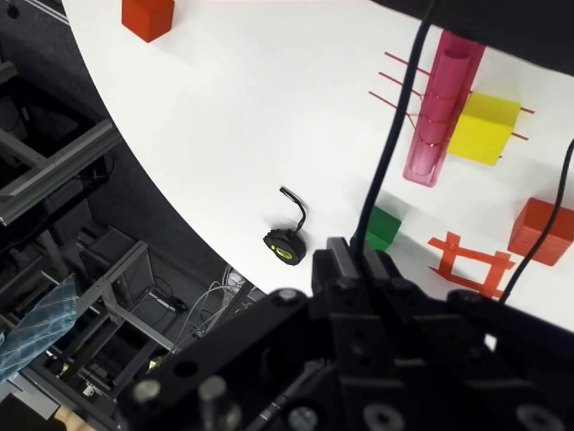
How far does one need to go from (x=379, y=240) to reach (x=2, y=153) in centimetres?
313.2

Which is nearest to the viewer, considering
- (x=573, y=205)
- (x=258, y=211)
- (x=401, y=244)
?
(x=573, y=205)

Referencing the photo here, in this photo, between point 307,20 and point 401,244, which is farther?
point 401,244

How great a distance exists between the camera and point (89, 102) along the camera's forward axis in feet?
9.944

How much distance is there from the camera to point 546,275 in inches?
23.49

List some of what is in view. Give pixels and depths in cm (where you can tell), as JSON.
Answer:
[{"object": "green cube", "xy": [385, 227], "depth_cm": 65.9}, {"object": "thin black cable", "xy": [394, 139]}]

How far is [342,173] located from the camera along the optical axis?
0.671m

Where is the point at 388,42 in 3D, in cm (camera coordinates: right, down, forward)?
(11.2, -19.2, 48.8)

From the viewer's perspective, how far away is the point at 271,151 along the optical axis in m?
0.724

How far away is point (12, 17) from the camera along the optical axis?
9.106ft

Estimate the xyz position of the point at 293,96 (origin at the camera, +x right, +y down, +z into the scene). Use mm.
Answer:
(8, -167, 614)

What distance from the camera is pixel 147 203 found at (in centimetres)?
376.2

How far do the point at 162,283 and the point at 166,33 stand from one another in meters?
4.634

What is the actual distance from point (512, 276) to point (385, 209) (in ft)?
0.653

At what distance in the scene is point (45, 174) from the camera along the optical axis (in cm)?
157.9

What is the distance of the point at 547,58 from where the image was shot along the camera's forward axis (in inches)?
16.39

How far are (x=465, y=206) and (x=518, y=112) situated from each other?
172mm
